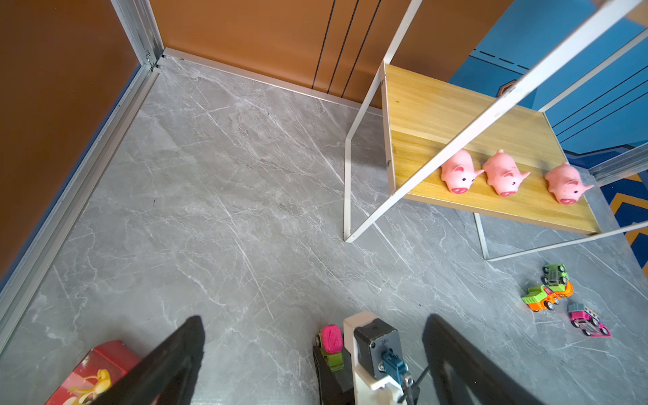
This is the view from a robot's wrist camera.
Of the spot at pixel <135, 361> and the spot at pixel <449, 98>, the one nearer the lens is the spot at pixel <135, 361>.
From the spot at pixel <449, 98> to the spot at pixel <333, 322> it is 344 millimeters.
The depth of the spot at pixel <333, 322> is 324 millimeters.
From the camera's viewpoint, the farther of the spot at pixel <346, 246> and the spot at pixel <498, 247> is the spot at pixel <498, 247>.
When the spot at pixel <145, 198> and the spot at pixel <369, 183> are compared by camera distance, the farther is the spot at pixel <369, 183>.
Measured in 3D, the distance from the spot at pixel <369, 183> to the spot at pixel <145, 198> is 368 millimeters.
